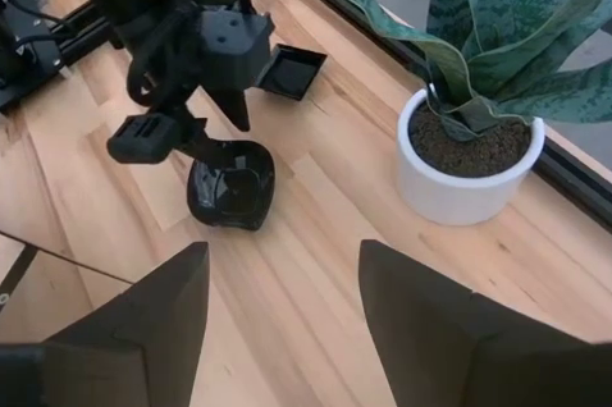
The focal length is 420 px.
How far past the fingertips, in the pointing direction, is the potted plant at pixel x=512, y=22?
15.0 cm
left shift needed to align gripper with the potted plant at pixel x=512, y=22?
no
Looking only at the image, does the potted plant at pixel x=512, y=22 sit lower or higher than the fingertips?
higher
